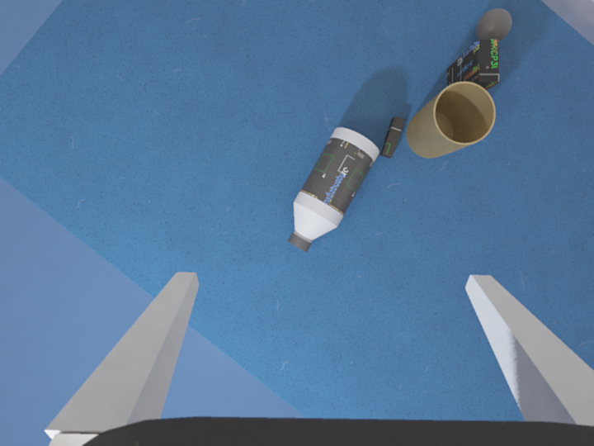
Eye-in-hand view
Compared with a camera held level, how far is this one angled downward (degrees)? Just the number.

88

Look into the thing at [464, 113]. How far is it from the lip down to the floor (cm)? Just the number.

9

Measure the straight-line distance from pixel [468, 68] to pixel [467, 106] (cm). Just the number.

5

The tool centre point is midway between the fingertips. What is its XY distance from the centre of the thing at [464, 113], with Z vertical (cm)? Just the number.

24

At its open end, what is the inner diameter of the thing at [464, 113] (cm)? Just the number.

7

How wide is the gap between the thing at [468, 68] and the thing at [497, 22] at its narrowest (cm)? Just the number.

4

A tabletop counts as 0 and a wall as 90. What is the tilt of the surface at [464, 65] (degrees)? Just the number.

90

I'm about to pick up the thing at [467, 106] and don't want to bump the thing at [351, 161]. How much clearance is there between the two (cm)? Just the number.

6

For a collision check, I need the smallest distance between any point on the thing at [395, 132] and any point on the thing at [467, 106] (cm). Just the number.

1

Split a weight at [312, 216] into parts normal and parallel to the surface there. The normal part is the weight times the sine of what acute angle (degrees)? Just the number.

57

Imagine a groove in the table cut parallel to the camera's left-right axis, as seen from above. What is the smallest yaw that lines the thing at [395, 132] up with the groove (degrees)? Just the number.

72

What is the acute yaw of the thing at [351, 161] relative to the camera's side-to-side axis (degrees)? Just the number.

60

